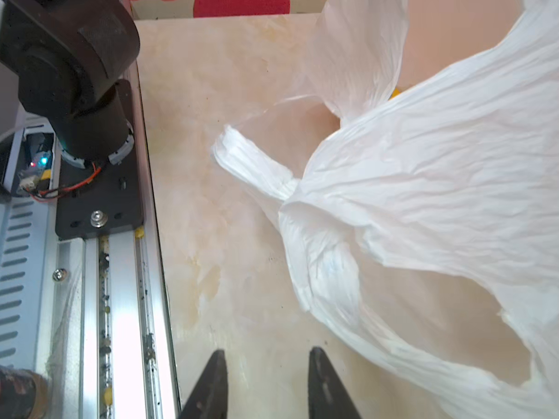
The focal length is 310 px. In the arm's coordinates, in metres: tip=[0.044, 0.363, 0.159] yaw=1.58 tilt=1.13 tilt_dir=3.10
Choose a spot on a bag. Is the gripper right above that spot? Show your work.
Bag: at (490, 213)
Where the gripper would land: (238, 411)
Error right in the image ≈ 0.091 m
Error up in the image ≈ 0.049 m
Image right, in the arm's axes = (cos(yaw), sin(yaw)) = (cos(1.58), sin(1.58)) = (-0.009, 1.000)
Image up, in the arm's axes = (-sin(yaw), cos(yaw)) = (-1.000, -0.009)
Move = error right × image right + error up × image up = 0.091 × (-0.009, 1.000) + 0.049 × (-1.000, -0.009) = (-0.050, 0.091) m
Goal = tip + move = (0.044, 0.363) + (-0.050, 0.091) = (-0.006, 0.454) m
Distance to move = √((-0.050)² + 0.091²) = 0.104 m
Lined up (within 0.02 m)? 0.104 ≥ 0.02, so no
